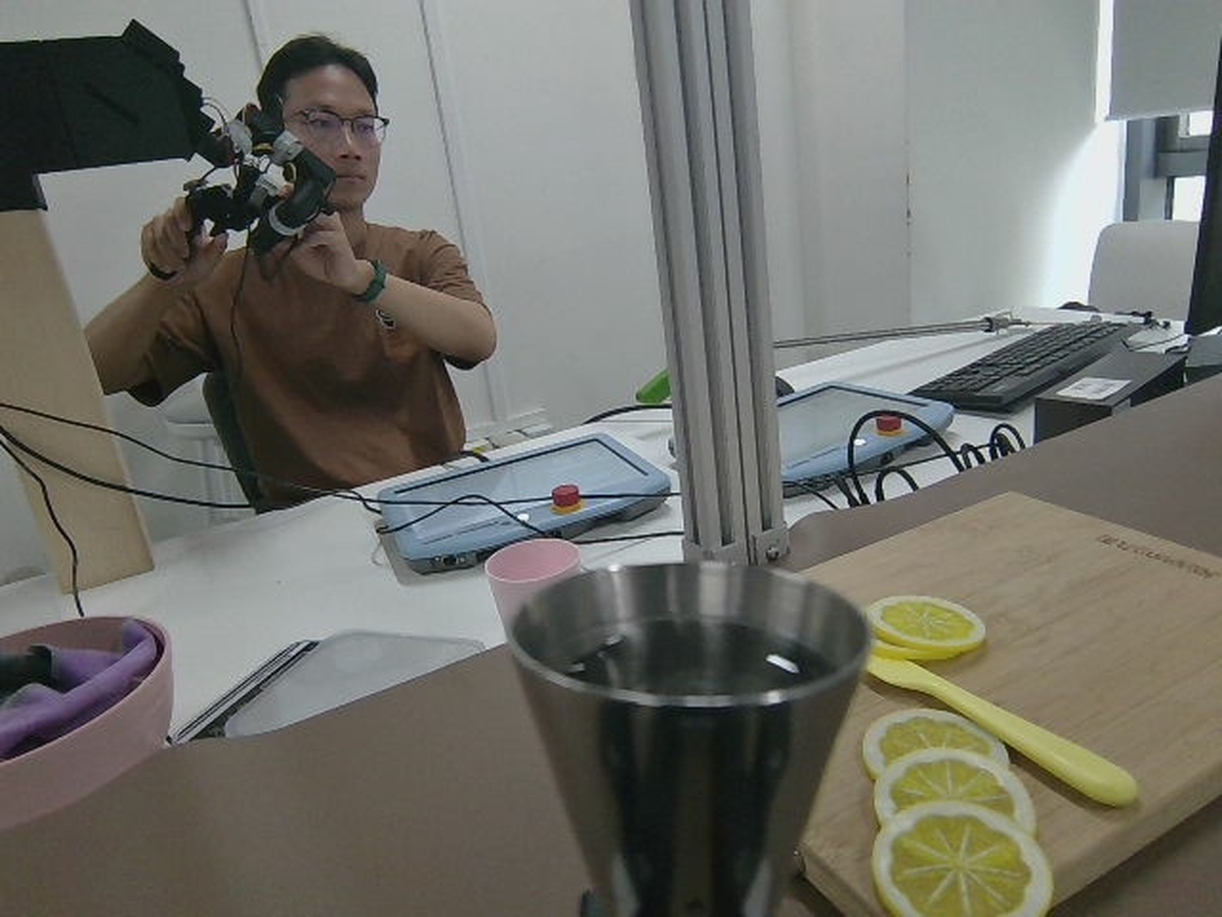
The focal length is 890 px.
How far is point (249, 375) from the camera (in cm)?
137.3
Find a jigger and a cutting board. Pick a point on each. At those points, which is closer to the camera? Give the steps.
Jigger: pixel (663, 640), depth ~ 13.2 cm
Cutting board: pixel (1100, 612), depth ~ 46.0 cm
Comparison: 13.2 < 46.0
Closer to the camera: jigger
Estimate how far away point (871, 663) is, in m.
0.429
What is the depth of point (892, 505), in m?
0.650
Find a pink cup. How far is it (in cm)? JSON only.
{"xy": [531, 564], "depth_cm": 72.0}
